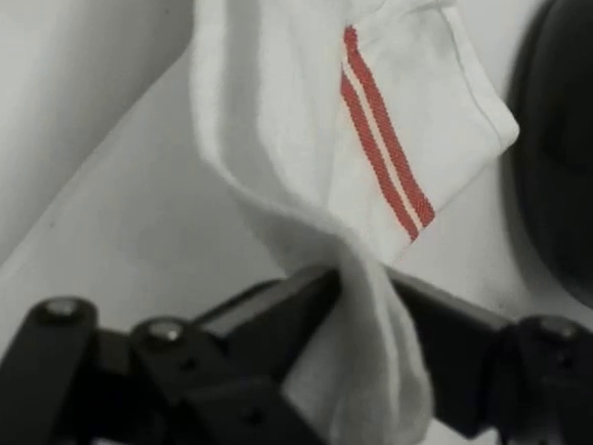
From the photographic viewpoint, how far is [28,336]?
0.115 metres

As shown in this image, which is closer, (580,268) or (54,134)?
(54,134)

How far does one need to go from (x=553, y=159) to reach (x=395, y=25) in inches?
5.78

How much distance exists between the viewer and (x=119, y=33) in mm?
266

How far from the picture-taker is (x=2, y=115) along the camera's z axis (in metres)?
0.237

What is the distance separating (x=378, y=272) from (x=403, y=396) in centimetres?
2.3

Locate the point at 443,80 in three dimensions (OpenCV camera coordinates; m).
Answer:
(0.073, -0.072, 0.392)

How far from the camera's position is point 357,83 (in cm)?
34.6

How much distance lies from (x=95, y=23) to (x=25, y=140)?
5.0 cm

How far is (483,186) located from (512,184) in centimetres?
3.2

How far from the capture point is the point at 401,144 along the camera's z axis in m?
0.371

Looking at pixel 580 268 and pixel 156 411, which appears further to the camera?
pixel 580 268

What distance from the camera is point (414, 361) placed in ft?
0.462

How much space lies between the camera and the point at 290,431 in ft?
0.315

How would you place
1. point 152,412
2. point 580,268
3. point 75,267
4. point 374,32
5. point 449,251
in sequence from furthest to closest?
point 580,268
point 449,251
point 374,32
point 75,267
point 152,412

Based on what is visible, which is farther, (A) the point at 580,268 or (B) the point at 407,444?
(A) the point at 580,268

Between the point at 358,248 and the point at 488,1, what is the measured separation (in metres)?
0.325

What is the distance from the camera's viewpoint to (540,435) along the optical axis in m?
0.103

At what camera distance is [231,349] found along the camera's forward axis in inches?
4.84

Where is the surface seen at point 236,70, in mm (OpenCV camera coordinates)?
(-16, -40, 196)

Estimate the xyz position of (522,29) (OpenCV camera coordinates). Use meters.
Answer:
(0.132, -0.115, 0.467)

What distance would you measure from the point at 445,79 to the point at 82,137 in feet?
0.674

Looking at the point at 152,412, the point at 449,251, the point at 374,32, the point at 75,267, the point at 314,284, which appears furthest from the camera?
the point at 449,251
